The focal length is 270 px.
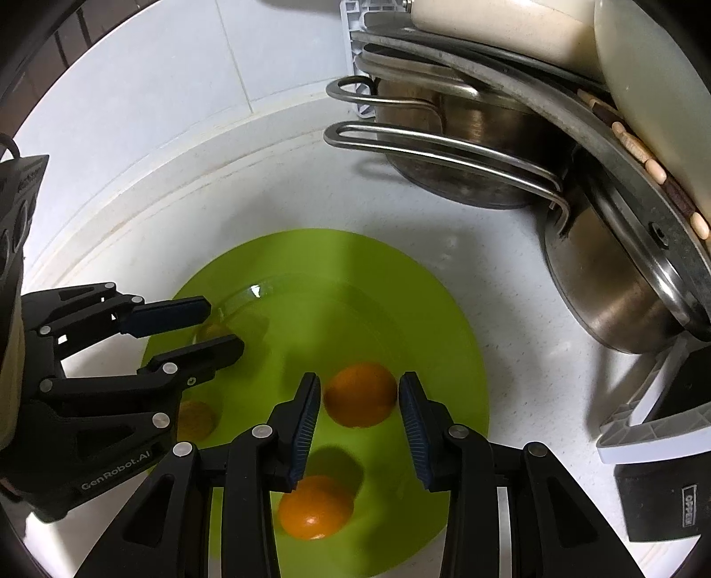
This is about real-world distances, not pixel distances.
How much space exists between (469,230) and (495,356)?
10.1 cm

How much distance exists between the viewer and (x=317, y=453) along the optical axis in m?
0.133

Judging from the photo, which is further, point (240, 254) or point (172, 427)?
point (240, 254)

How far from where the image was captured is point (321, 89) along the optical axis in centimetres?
25.0

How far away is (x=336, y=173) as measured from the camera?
0.795ft

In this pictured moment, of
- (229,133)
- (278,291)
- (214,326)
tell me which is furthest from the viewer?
(229,133)

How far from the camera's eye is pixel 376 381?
11.1 centimetres

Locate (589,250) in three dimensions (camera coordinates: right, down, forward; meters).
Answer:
(0.142, -0.034, 0.123)

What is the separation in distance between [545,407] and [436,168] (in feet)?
0.615

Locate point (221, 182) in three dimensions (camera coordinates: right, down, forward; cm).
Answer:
(-15.6, -13.9, 26.0)

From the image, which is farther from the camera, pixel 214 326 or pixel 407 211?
pixel 407 211

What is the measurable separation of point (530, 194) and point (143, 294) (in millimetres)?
359

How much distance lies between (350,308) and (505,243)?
0.131m

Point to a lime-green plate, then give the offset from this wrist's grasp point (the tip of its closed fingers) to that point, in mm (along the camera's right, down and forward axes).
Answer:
(436, 293), offset (43, -44, 23)

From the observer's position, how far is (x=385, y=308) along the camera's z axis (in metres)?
0.161

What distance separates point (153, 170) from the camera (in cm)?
23.4

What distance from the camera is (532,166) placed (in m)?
0.133

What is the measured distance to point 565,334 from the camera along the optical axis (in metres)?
0.152

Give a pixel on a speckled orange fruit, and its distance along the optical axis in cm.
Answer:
[195,419], 12.5 cm
